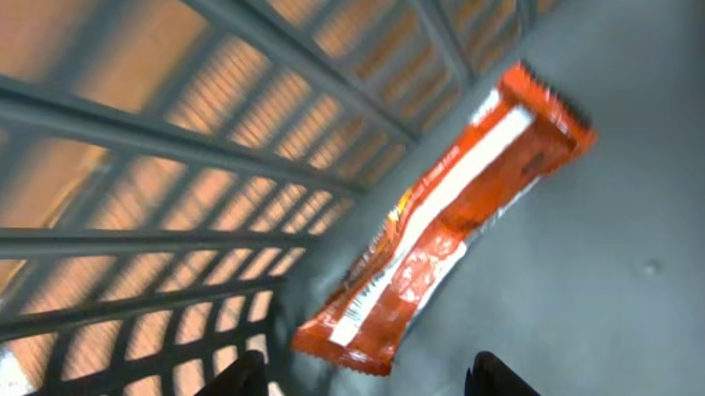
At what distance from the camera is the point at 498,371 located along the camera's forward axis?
0.261ft

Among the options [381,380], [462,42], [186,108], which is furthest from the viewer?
[381,380]

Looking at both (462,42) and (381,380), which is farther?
(381,380)

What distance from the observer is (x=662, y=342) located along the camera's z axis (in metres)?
0.19

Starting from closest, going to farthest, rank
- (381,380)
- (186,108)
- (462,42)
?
1. (186,108)
2. (462,42)
3. (381,380)

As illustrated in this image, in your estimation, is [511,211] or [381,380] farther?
[381,380]

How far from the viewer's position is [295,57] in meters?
0.12

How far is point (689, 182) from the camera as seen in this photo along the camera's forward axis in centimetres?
19.2

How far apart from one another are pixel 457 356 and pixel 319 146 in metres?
0.13

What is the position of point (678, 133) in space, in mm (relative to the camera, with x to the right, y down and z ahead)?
(145, -29, 195)

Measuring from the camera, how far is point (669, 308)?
0.626ft

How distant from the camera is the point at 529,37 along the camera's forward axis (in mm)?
215

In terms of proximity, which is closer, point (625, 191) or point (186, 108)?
point (186, 108)

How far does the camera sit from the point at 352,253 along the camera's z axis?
242 millimetres

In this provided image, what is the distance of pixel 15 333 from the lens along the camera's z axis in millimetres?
126

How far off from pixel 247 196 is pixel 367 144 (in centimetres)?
5.8

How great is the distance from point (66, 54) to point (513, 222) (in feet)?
0.63

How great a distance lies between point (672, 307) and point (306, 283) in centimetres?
17.7

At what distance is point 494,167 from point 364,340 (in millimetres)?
104

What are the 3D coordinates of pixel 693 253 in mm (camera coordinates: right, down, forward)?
(149, 24, 188)

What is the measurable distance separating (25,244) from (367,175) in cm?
13.9

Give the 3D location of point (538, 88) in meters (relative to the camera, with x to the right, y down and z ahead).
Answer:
(0.087, -0.051, 0.209)

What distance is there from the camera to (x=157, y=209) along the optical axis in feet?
0.43
